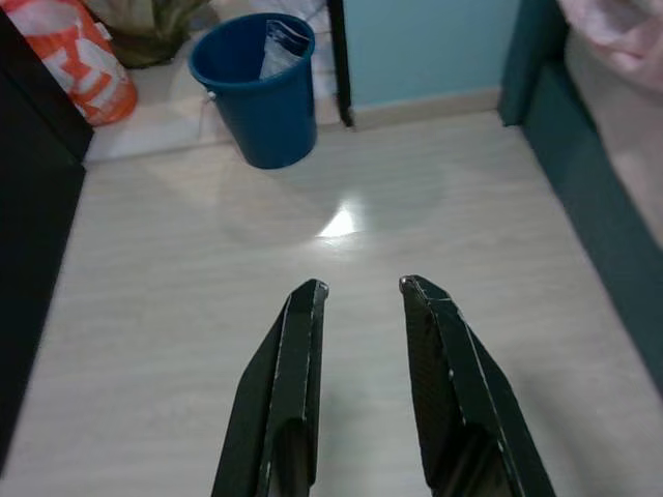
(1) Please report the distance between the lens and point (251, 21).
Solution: Roughly 1002 millimeters.
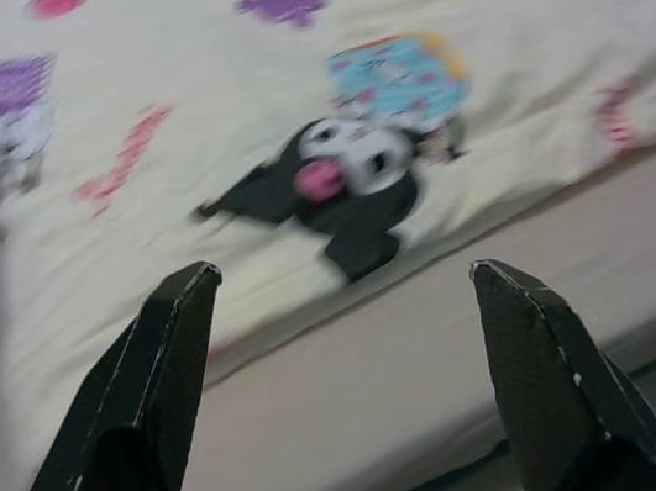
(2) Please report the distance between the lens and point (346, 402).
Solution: Roughly 424 millimeters.
